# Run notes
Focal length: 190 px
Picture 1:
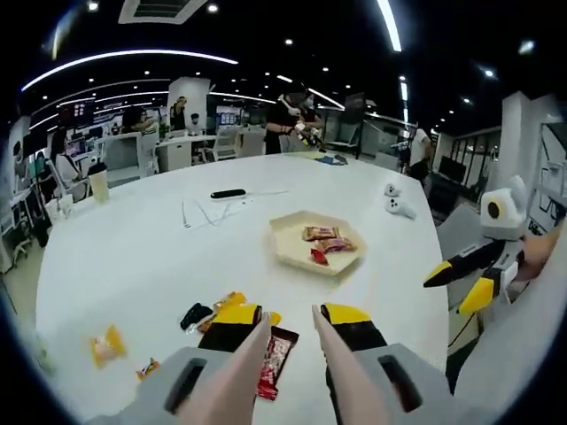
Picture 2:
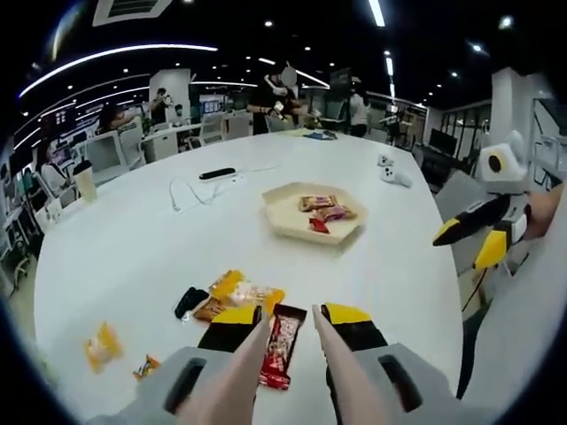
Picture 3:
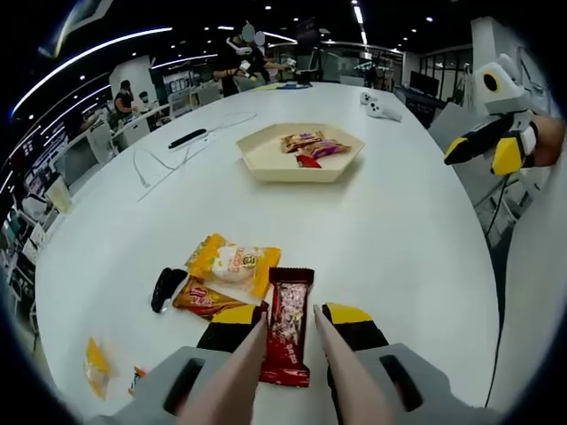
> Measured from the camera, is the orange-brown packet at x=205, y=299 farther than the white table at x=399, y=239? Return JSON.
{"value": false}
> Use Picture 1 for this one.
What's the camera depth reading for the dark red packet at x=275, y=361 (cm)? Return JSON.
{"value_cm": 16.7}
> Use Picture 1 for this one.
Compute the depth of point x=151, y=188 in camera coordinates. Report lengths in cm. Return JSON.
{"value_cm": 60.2}
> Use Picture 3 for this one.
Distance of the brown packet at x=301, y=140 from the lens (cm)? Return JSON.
{"value_cm": 31.0}
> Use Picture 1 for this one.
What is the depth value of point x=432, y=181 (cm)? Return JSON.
{"value_cm": 223.2}
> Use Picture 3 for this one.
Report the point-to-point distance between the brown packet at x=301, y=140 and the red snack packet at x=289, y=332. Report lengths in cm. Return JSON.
{"value_cm": 29.3}
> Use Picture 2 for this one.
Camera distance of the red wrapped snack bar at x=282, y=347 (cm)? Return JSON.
{"value_cm": 15.3}
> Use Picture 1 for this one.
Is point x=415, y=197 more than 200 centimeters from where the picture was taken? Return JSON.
{"value": false}
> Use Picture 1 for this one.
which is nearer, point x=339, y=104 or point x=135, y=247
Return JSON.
{"value": "point x=135, y=247"}
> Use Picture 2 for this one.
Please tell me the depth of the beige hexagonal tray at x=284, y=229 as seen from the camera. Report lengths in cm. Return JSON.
{"value_cm": 30.3}
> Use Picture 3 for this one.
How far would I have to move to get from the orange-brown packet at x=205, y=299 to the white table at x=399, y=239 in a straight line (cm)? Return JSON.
{"value_cm": 19.8}
